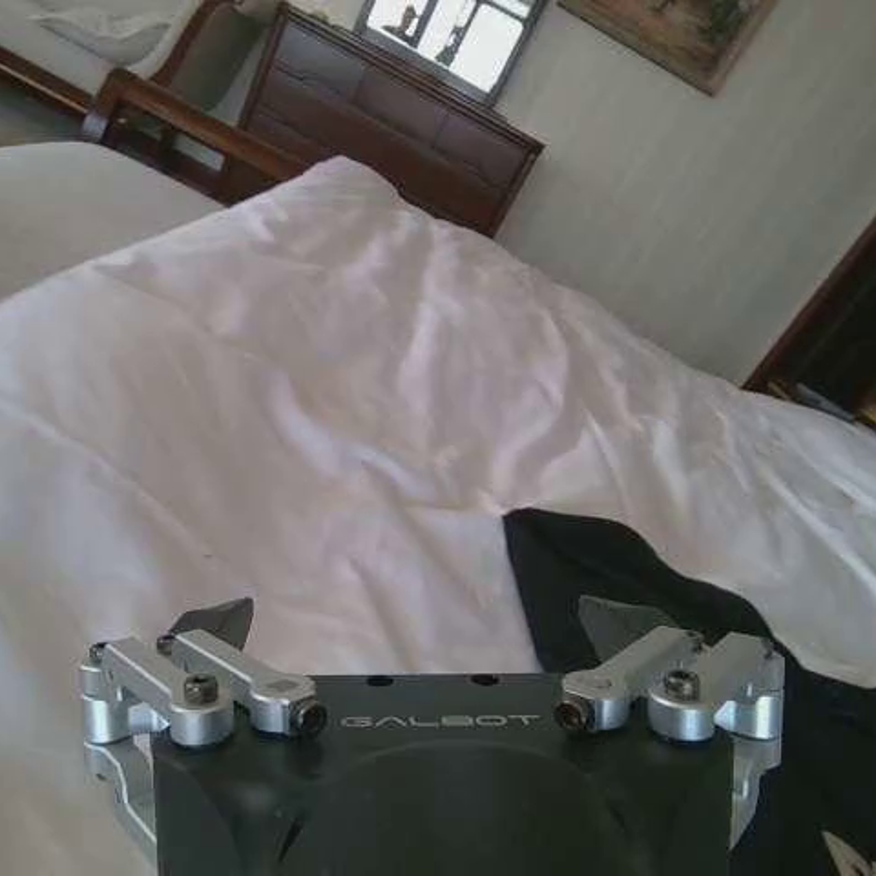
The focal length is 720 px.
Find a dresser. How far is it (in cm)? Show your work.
Position in the image: (329, 92)
Endpoints: (260, 63), (515, 190)
Apparent size = sqrt((515 - 260)^2 + (190 - 63)^2) = 285 px
Real size ≈ 110.6 cm
Distance = focal length * real size / apparent size = 720 * 110.6 / 285 = 279.4 cm
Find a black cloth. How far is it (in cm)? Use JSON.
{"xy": [869, 774], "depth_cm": 40.9}
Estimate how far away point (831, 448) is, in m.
1.34
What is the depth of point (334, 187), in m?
1.20
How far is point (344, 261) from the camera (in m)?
0.84
